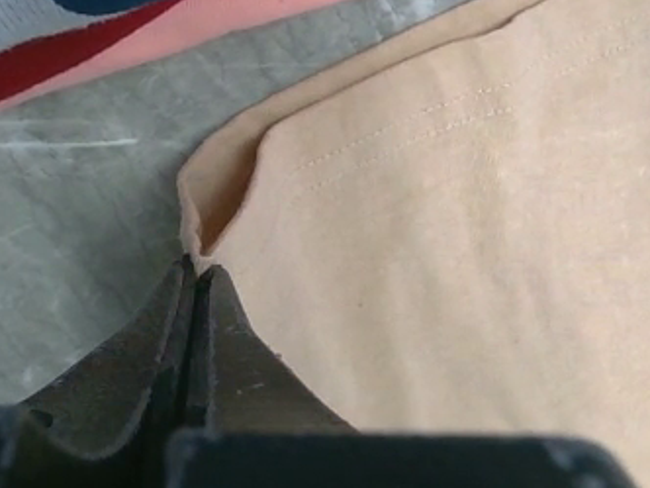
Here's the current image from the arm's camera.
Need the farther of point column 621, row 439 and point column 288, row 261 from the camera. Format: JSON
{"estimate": "point column 621, row 439"}
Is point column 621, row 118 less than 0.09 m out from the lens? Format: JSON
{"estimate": false}
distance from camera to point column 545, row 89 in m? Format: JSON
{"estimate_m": 0.221}
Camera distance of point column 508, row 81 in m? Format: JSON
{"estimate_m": 0.214}
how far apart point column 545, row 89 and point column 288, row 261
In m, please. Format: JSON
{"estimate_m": 0.087}
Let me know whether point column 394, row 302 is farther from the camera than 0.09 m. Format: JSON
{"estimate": true}
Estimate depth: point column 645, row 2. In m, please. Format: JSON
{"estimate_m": 0.226}
